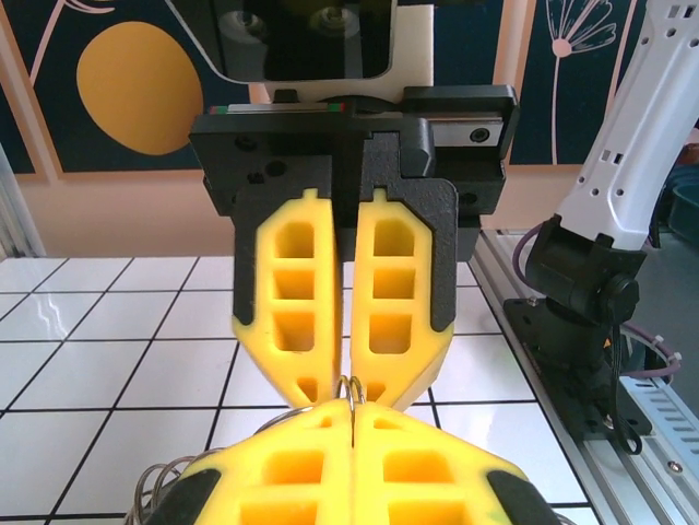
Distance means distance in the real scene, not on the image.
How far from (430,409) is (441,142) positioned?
12.43 inches

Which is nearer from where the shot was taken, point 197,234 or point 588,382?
point 588,382

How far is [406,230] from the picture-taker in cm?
11.4

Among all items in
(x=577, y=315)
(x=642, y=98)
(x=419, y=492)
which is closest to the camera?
(x=419, y=492)

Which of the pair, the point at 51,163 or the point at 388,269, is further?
the point at 51,163

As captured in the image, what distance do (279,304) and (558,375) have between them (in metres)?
0.395

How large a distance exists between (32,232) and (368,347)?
80.9 centimetres

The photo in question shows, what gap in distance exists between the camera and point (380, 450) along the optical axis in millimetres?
70

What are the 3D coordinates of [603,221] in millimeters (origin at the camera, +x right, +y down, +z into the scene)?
(207, -35, 347)

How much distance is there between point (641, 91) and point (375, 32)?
318 mm

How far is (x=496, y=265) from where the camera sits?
2.045ft

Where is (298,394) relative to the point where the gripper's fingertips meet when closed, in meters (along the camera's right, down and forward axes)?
(-0.013, -0.003, 0.011)

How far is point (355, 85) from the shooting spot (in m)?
0.135

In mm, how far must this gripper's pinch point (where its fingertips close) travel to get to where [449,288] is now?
40

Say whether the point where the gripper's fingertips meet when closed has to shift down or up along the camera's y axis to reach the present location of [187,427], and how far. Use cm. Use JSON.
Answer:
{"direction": "down", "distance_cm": 11.0}

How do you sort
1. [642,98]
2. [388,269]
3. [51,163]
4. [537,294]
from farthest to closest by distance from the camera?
[51,163] → [537,294] → [642,98] → [388,269]

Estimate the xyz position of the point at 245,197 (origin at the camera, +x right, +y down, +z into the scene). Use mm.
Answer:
(-28, -18, 118)

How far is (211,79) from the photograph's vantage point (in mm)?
612

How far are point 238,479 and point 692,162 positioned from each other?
0.945 meters

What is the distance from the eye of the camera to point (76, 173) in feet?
2.214

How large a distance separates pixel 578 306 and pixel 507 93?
299 millimetres

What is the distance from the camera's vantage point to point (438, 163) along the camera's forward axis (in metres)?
0.145

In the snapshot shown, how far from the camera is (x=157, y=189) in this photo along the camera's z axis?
68.8 centimetres

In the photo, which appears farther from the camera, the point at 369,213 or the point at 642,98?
the point at 642,98

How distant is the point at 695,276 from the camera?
0.598 metres

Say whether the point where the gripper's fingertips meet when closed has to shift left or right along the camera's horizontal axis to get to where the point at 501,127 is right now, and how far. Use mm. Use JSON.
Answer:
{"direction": "right", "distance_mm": 46}

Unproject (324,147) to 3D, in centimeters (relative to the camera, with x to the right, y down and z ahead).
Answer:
(-0.7, -3.4, 12.6)
